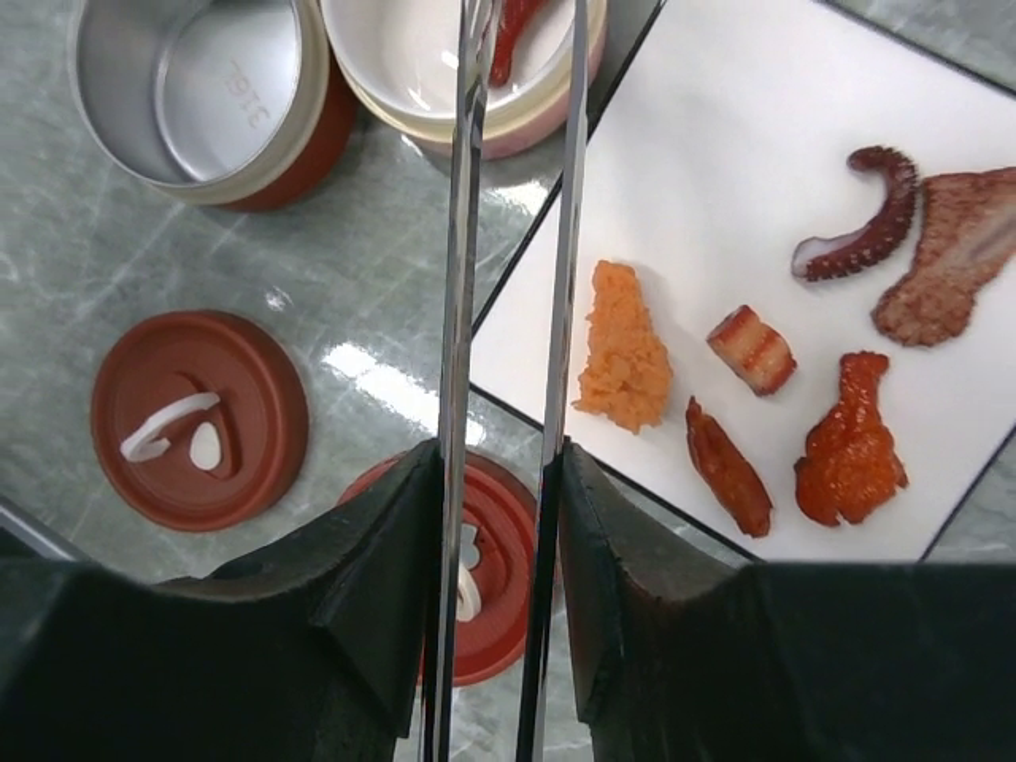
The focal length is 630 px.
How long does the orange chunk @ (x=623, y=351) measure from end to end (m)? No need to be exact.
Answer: Around 0.06 m
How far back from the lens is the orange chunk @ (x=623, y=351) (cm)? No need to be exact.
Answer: Around 25 cm
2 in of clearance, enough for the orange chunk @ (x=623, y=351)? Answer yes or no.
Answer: Yes
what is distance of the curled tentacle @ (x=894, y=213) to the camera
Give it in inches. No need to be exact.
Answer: Around 10 in
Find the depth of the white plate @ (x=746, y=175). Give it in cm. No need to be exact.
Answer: Around 27 cm
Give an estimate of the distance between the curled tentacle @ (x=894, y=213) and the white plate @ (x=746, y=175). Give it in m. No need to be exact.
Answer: Around 0.06 m
